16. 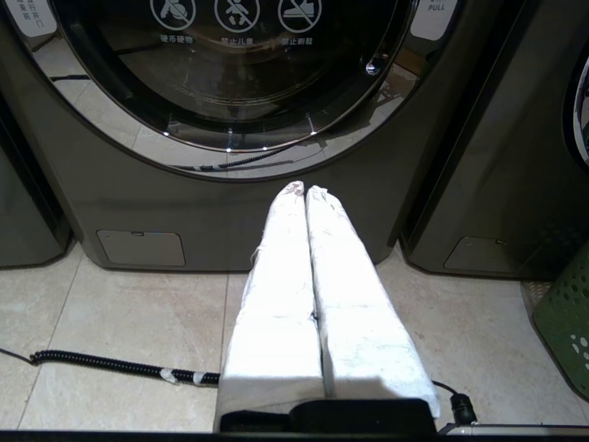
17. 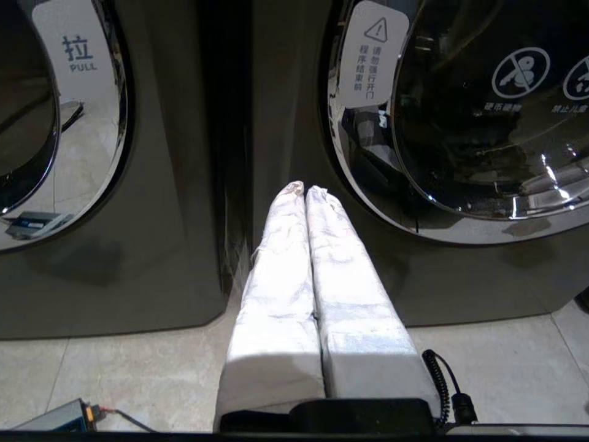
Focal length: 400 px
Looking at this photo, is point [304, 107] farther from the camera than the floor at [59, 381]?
no
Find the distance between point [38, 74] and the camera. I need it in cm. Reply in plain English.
35.7cm or so.
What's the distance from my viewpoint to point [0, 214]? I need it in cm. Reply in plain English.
Approximately 45.7cm.
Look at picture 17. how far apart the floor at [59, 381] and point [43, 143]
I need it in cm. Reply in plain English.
The distance is about 49.0cm.
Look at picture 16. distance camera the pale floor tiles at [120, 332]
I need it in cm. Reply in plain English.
Depth: 75.7cm.
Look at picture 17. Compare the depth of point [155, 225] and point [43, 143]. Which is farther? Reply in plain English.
The farther one is point [155, 225].
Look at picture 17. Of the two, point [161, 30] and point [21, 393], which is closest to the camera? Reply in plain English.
That would be point [161, 30].
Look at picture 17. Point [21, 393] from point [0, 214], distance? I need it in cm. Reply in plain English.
Best guess: 40.0cm.
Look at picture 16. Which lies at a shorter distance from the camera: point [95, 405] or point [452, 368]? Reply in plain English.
I'd say point [95, 405].
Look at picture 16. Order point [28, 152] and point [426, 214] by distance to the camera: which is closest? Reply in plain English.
Point [28, 152].
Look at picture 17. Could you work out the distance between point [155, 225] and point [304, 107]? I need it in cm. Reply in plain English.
They're about 26.3cm apart.
